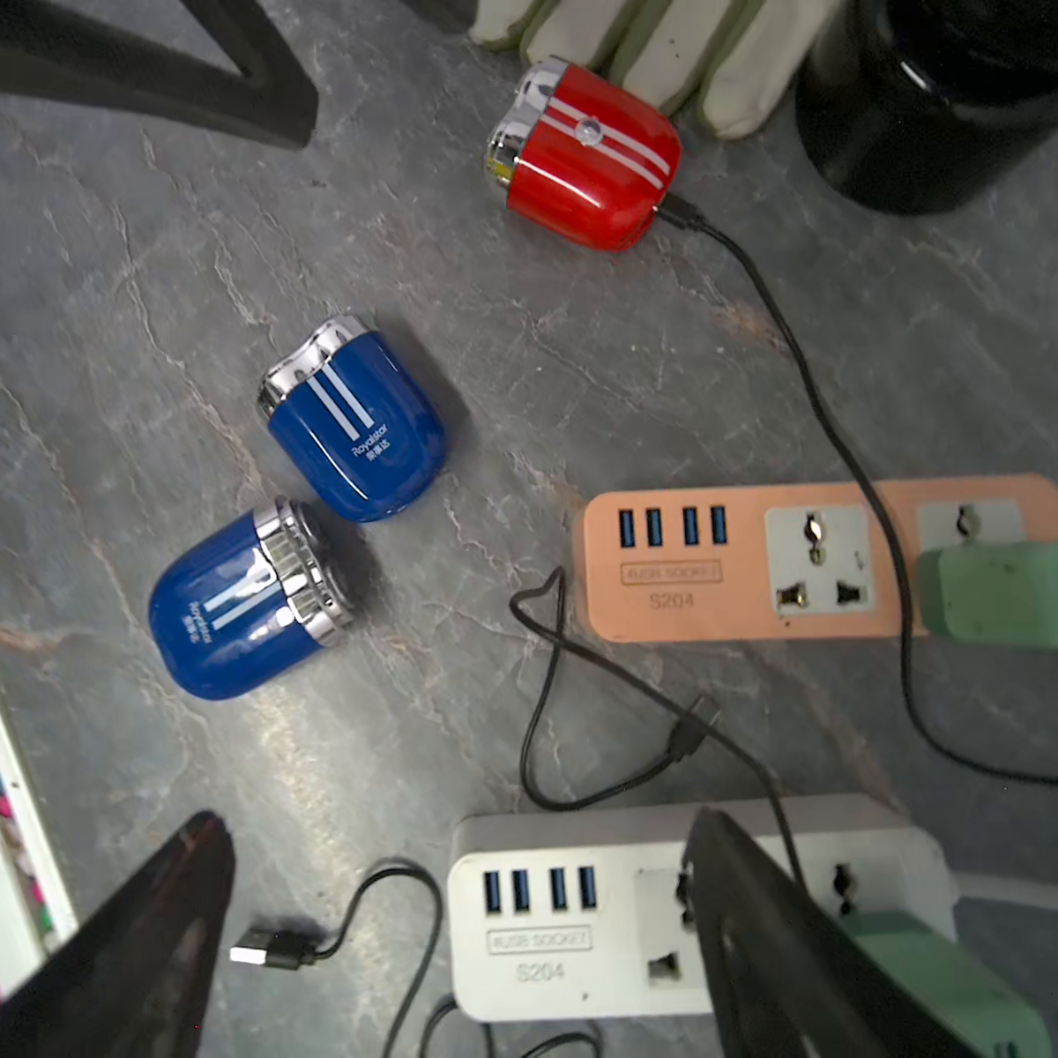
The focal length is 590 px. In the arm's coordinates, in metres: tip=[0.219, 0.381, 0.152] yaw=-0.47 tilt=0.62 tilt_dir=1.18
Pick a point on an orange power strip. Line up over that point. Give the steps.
Orange power strip: at (755, 560)
Spot straight below the gripper: (474, 712)
Offset right in the picture ≈ 0.098 m
Offset up in the picture ≈ 0.053 m
Picture right, in the arm's axes = (cos(yaw), sin(yaw)) = (cos(-0.47), sin(-0.47)) = (0.892, -0.453)
Picture up, in the arm's axes = (-sin(yaw), cos(yaw)) = (0.453, 0.892)
Move = offset right * picture right + offset up * picture up = 0.098 * (0.892, -0.453) + 0.053 * (0.453, 0.892) = (0.111, 0.003) m
Target = tip + move = (0.219, 0.381) + (0.111, 0.003) = (0.330, 0.384) m
Distance to move = sqrt(0.111^2 + 0.003^2) = 0.111 m
Lined up already (within 0.02 m)? 0.111 >= 0.02, so no
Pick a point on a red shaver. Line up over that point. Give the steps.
Red shaver: at (584, 152)
Spot straight below the gripper: (474, 712)
Offset right in the picture ≈ 0.043 m
Offset up in the picture ≈ 0.196 m
Picture right, in the arm's axes = (cos(yaw), sin(yaw)) = (cos(-0.47), sin(-0.47)) = (0.892, -0.453)
Picture up, in the arm's axes = (-sin(yaw), cos(yaw)) = (0.453, 0.892)
Move = offset right * picture right + offset up * picture up = 0.043 * (0.892, -0.453) + 0.196 * (0.453, 0.892) = (0.127, 0.155) m
Target = tip + move = (0.219, 0.381) + (0.127, 0.155) = (0.346, 0.536) m
Distance to move = sqrt(0.127^2 + 0.155^2) = 0.200 m
Lined up already (within 0.02 m)? 0.200 >= 0.02, so no
